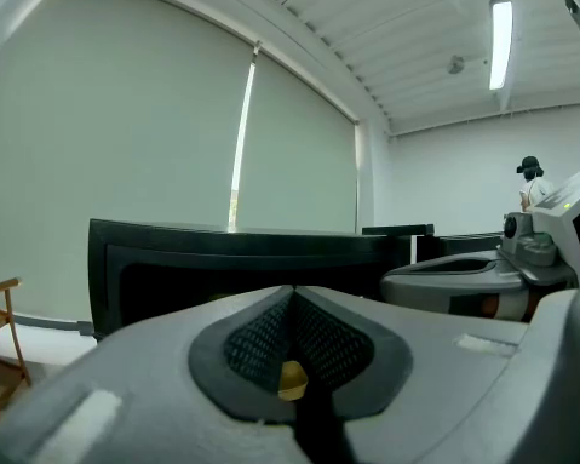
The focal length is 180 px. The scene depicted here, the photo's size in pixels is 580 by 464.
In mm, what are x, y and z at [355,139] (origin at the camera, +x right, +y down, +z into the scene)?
(929, -1264, 2262)

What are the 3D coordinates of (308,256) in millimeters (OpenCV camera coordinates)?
(18, 24, 184)

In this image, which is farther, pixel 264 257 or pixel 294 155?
pixel 294 155

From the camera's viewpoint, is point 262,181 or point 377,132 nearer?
point 262,181

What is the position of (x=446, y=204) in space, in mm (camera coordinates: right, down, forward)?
(2402, -337, 2298)

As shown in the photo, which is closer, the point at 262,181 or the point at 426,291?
the point at 426,291

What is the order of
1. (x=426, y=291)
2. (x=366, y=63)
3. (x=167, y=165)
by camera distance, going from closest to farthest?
(x=426, y=291) < (x=167, y=165) < (x=366, y=63)

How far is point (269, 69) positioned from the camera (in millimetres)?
1187

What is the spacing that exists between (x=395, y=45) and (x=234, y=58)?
5.431 ft

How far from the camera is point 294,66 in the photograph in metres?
1.31

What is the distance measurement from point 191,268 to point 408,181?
3.36 meters

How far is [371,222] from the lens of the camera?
2.24 metres

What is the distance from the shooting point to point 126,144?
2.162ft

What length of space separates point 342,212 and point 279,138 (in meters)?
1.13

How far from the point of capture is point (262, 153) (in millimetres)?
1239

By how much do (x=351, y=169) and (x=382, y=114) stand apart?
3.974ft

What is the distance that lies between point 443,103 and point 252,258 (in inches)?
135.00

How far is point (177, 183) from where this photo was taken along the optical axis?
0.88 metres

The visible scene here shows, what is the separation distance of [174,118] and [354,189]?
2080mm

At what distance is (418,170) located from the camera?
8.325 feet

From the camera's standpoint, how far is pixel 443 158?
223.8 centimetres

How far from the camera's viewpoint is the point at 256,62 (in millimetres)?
1087

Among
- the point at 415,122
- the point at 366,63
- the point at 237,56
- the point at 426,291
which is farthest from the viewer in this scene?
the point at 415,122
